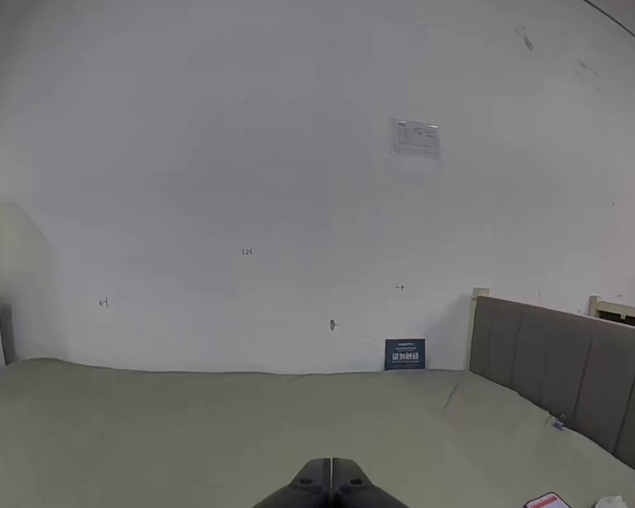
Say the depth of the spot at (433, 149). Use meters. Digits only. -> 1.331
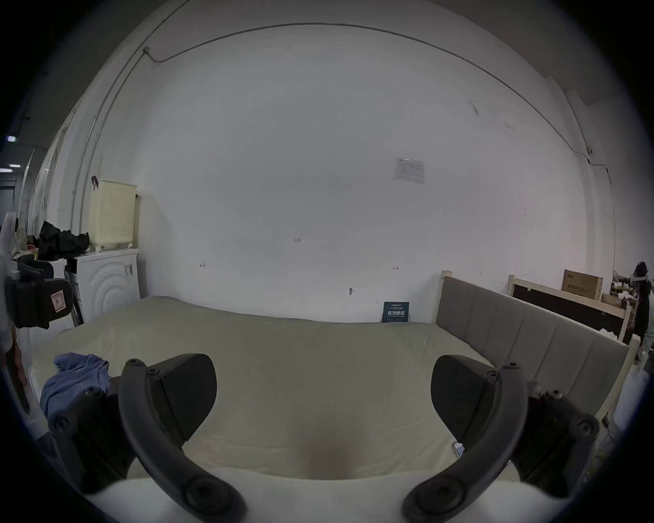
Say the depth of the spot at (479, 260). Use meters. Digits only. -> 1.160
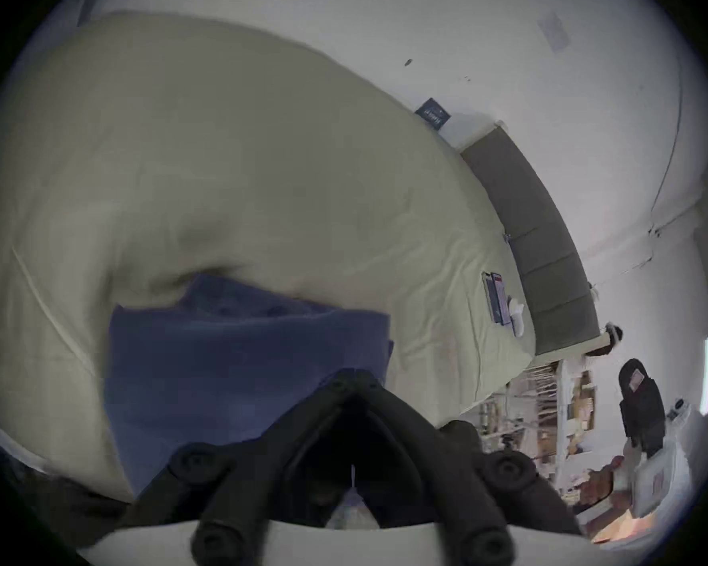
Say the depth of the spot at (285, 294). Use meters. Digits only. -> 0.204
